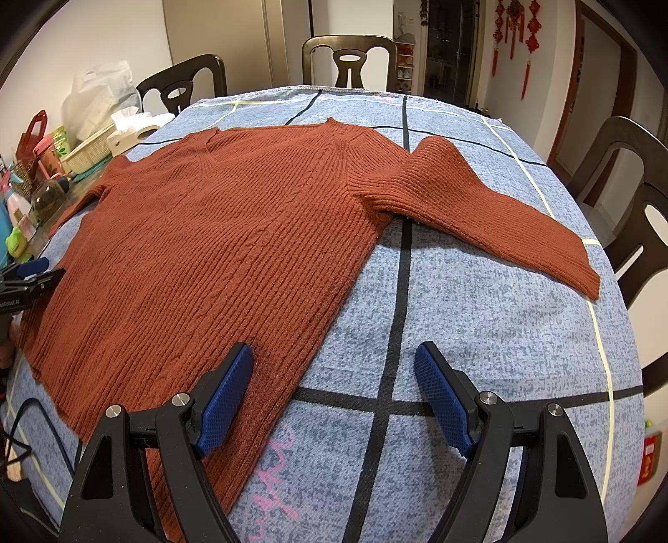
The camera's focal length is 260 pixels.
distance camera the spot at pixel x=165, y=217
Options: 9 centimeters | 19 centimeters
19 centimeters
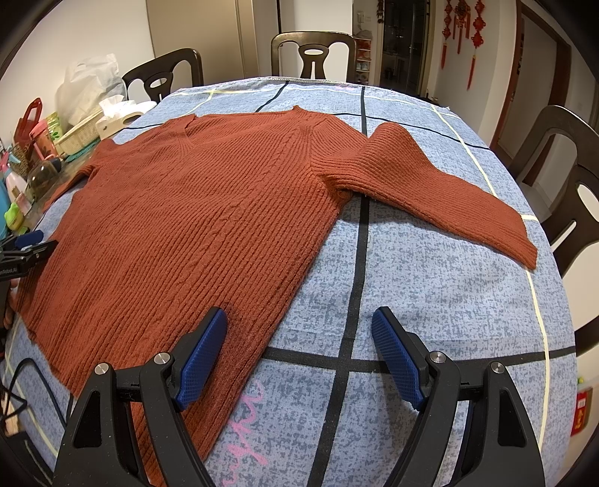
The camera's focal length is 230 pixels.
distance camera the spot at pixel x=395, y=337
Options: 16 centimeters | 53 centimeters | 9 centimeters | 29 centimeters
9 centimeters
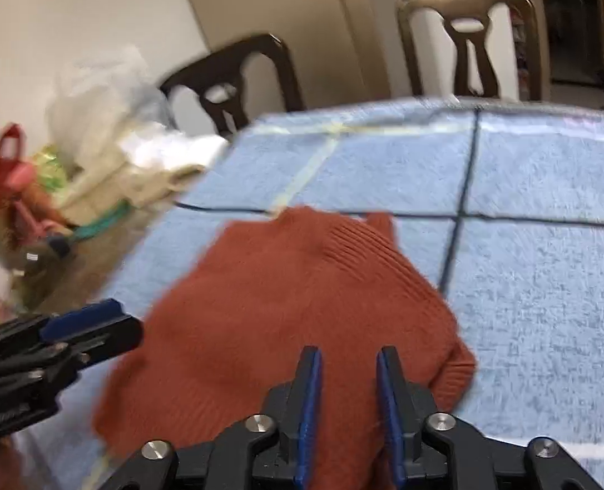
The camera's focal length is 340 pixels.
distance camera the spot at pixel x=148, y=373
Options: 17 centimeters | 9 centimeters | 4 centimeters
17 centimeters
